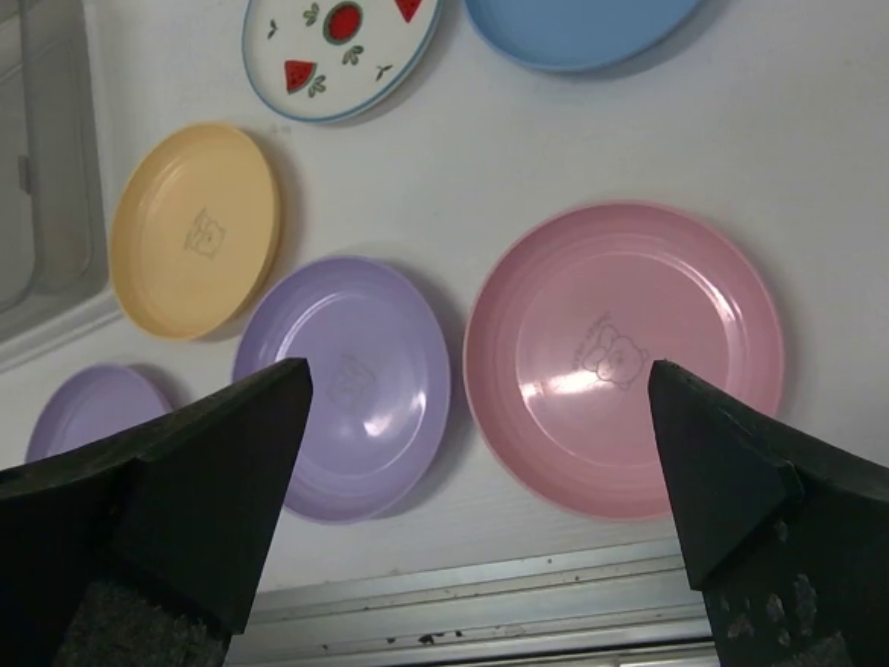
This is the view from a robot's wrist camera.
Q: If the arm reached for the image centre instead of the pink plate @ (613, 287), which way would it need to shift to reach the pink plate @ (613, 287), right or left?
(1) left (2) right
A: (2)
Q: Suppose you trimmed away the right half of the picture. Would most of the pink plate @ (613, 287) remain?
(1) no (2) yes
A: (1)
